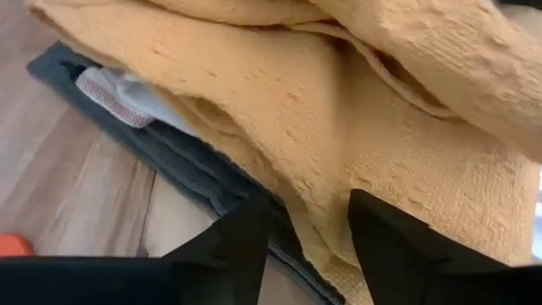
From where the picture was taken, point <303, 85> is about 11.1 centimeters away.
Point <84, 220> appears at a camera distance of 13.7 centimeters.
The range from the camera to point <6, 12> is 20.4 centimeters.
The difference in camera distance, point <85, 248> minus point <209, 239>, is 6.3 centimeters.
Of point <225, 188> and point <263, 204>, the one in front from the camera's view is point <263, 204>.
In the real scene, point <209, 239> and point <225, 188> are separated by 8.2 centimeters, point to point.
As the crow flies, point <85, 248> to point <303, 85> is 11.9 centimeters.
